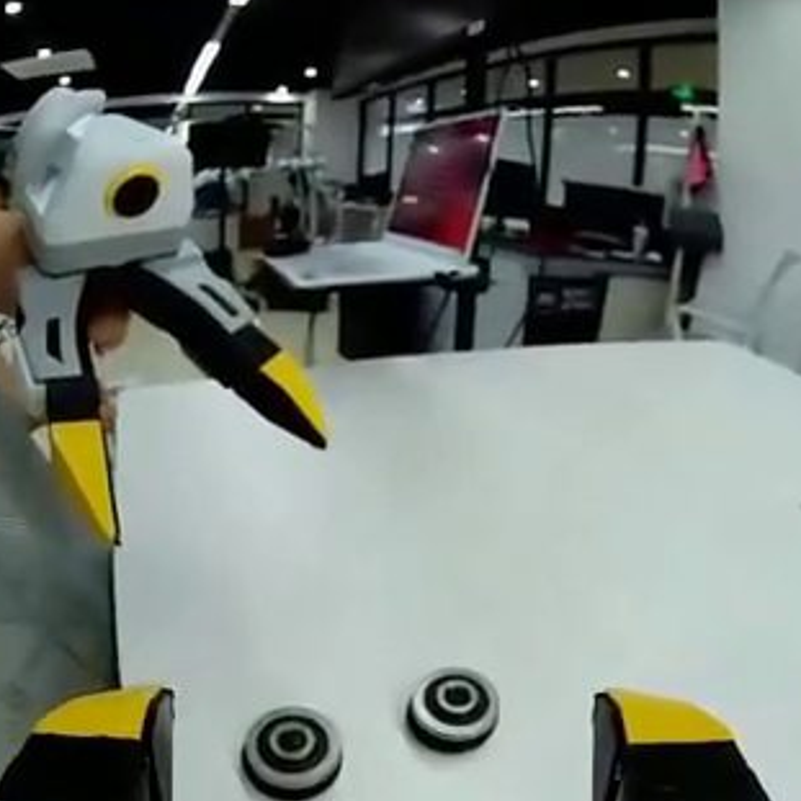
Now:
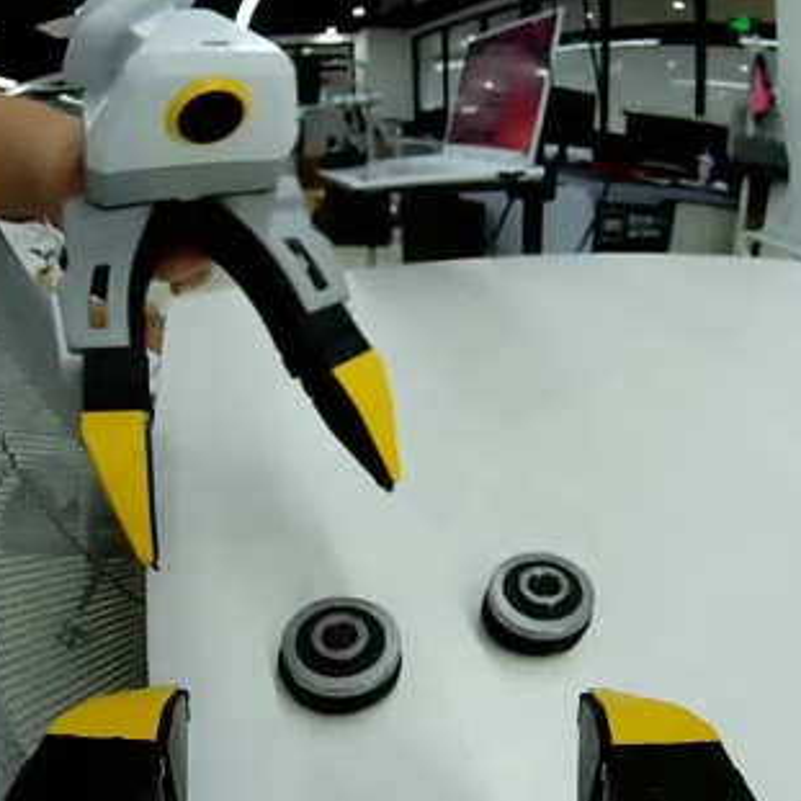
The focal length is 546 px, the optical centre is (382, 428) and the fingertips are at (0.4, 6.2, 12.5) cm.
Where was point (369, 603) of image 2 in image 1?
[314, 712]
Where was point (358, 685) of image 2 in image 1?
[308, 779]
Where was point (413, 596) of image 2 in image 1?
[350, 701]
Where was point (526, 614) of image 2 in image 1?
[443, 720]
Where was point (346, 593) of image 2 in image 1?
[295, 703]
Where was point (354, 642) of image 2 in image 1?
[303, 745]
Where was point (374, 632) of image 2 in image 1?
[320, 737]
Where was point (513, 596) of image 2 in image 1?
[432, 706]
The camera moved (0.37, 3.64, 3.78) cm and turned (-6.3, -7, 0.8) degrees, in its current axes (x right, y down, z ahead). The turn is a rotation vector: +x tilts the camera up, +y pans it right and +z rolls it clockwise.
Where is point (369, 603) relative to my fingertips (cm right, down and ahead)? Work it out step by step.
In image 1: (314, 712)
Lens distortion: too large to triangulate
Depth ≈ 19.1 cm
Right of the camera ≈ -0.5 cm
Down from the camera ≈ 6.4 cm
Offset = (right, down, depth) − fingertips = (-0.5, 6.4, 19.1) − (0.4, 6.2, 12.5) = (-0.9, 0.2, 6.6) cm
Would closing now pinch that exact spot? no
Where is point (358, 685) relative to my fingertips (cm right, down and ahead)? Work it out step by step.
In image 1: (308, 779)
Lens distortion: too large to triangulate
Depth ≈ 16.2 cm
Right of the camera ≈ -0.8 cm
Down from the camera ≈ 8.3 cm
Offset = (right, down, depth) − fingertips = (-0.8, 8.3, 16.2) − (0.4, 6.2, 12.5) = (-1.2, 2.1, 3.7) cm
Would closing now pinch that exact spot? no
